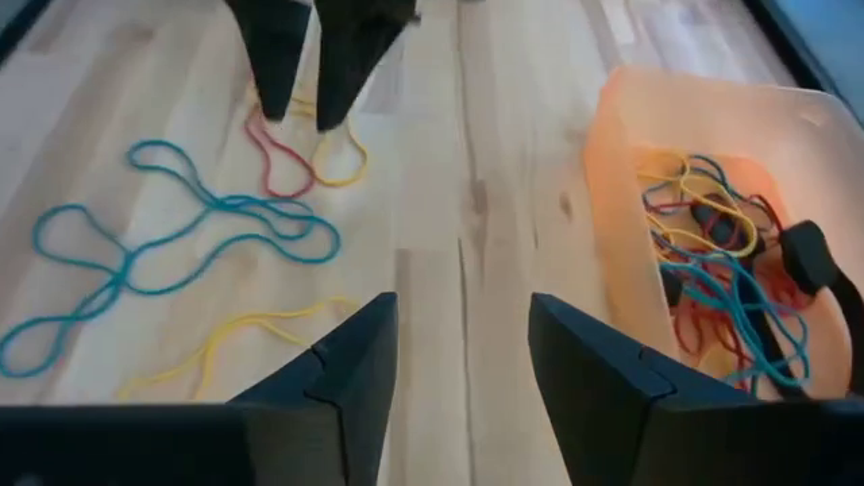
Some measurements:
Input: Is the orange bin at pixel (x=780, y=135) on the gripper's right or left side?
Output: Right, as far as I can tell.
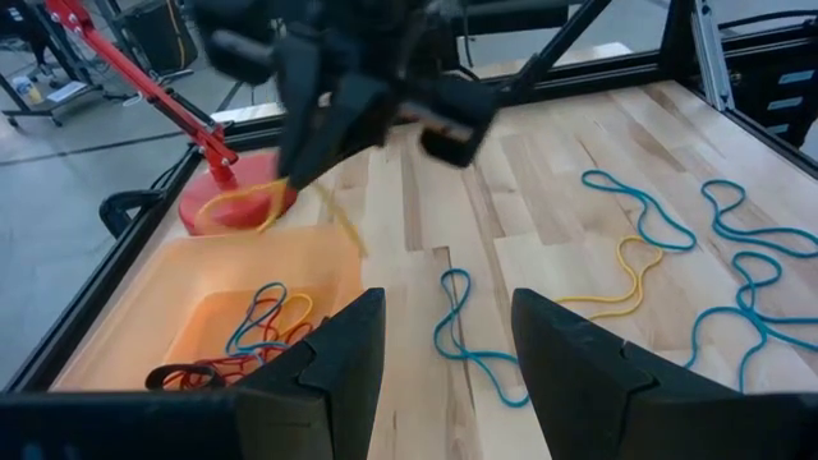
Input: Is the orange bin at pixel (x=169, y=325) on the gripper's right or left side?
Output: Left, as far as I can tell.
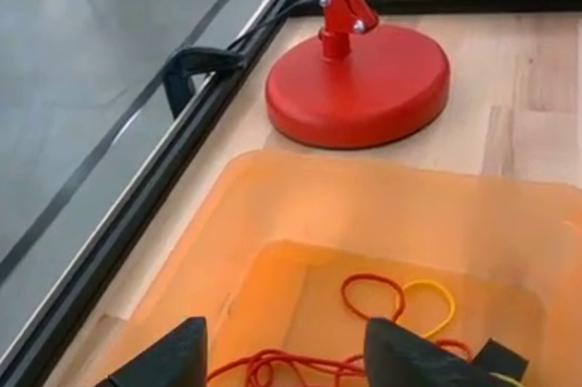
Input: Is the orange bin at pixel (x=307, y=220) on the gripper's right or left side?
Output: Right, as far as I can tell.
